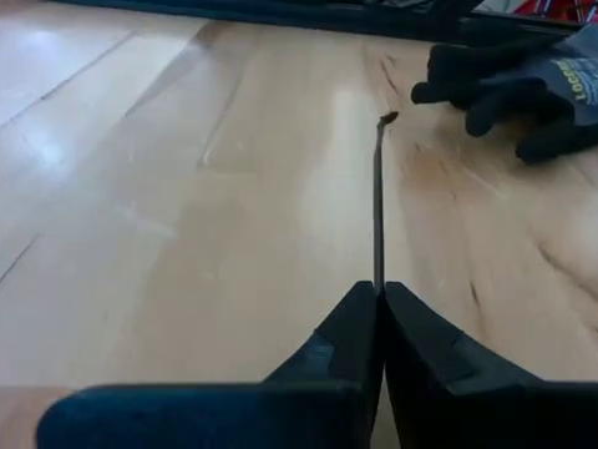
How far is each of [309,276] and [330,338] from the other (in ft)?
0.23

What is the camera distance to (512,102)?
7.91 inches

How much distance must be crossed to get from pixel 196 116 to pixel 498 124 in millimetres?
183

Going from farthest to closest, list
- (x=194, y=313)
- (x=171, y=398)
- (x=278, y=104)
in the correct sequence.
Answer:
(x=278, y=104), (x=194, y=313), (x=171, y=398)

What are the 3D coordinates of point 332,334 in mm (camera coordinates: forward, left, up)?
(73, -6, -20)

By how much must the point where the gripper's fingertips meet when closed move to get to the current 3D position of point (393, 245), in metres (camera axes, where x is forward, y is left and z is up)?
(0.049, -0.016, 0.012)

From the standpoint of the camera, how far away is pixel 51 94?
0.799 feet

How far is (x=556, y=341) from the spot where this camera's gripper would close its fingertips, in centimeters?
6.8

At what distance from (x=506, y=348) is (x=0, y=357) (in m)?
0.15

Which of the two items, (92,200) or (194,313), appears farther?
(92,200)

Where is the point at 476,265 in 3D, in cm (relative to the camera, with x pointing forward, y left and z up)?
(15.0, -6.9, -1.6)

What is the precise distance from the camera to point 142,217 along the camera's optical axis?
0.16 metres

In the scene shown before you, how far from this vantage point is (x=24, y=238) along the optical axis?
0.499ft

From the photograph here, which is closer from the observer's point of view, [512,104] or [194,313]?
[194,313]

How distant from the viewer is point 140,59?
0.958 feet

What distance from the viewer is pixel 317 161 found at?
0.20 metres

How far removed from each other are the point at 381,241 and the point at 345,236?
0.57 inches

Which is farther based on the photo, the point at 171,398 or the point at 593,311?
the point at 593,311

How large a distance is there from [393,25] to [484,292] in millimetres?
293

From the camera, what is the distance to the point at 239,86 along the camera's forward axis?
266 mm

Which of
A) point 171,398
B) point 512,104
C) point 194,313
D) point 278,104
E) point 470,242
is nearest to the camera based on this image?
point 171,398

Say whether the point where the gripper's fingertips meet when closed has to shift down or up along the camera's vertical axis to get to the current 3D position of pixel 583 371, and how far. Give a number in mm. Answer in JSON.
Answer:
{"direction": "down", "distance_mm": 26}

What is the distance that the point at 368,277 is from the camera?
0.468 ft

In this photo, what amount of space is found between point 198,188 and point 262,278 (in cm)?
6.0

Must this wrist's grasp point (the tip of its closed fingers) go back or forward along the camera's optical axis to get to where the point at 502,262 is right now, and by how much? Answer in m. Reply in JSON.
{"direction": "forward", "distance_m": 0.044}

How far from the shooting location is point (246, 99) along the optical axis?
0.830 ft

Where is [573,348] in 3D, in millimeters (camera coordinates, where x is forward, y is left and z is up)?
(122, -90, -41)
